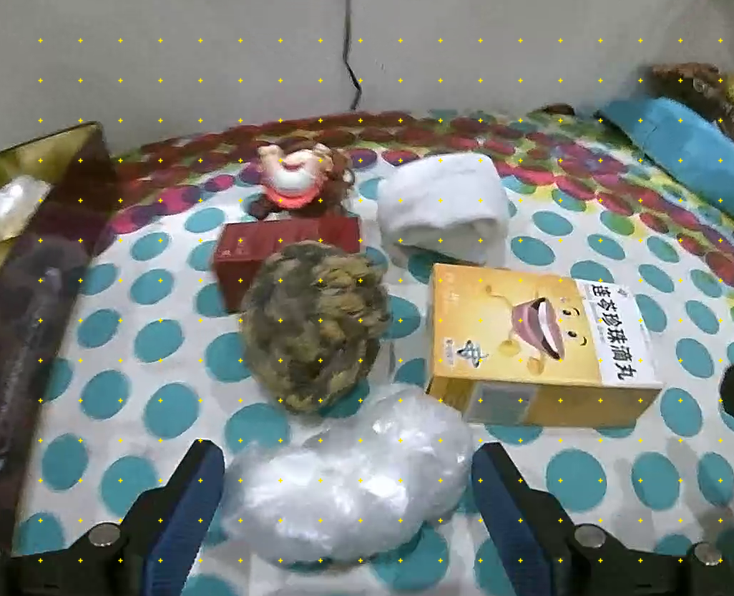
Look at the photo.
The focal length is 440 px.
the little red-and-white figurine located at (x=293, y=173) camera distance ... 0.194 m
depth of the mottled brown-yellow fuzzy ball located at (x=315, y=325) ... 0.129 m
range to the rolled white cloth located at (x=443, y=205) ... 0.183 m
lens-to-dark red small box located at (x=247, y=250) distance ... 0.173 m
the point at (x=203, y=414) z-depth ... 0.153 m
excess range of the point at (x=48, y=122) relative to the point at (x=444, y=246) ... 0.086 m
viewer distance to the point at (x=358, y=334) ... 0.135 m
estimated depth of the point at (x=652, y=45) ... 0.324 m
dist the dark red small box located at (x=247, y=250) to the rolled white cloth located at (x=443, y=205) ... 0.084 m
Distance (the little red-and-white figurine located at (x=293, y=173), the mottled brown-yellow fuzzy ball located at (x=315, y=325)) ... 0.094 m
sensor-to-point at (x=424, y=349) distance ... 0.175 m
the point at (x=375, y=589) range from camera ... 0.111 m
